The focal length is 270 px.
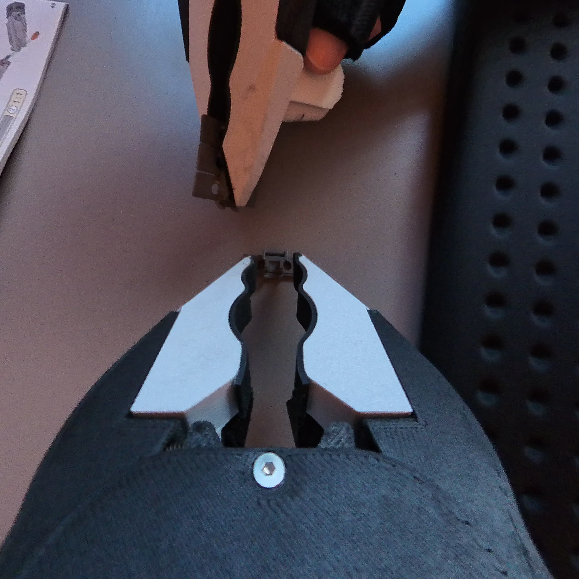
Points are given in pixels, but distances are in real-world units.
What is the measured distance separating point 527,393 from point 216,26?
0.726 ft

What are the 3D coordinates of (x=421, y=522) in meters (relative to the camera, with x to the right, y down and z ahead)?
(0.021, 0.038, 0.046)

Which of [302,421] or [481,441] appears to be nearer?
[481,441]

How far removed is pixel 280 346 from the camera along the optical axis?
0.524 feet

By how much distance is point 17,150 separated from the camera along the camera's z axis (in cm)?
16.6

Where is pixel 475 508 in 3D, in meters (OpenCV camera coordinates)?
(0.033, 0.039, 0.051)

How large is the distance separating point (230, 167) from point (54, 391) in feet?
0.533

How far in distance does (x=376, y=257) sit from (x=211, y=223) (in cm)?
10.5

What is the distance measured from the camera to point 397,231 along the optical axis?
6.62 inches

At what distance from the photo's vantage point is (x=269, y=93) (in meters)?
0.100

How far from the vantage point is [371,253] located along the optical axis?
0.546 ft

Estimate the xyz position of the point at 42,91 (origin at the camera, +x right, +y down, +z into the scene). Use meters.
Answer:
(-0.166, -0.134, 0.170)

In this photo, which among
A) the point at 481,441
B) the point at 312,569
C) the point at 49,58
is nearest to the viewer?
the point at 312,569

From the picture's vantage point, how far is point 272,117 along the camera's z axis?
0.108m

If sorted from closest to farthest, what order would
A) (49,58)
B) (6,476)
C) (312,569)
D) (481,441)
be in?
(312,569) < (481,441) < (6,476) < (49,58)

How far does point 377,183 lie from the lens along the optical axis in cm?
17.1

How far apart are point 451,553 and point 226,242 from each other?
15.4cm

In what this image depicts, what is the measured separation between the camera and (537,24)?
15.8 cm

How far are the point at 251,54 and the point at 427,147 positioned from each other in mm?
128

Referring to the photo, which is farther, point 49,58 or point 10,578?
point 49,58

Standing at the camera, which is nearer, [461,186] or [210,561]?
[210,561]

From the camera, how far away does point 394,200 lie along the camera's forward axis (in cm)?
17.0

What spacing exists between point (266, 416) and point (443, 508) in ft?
0.394
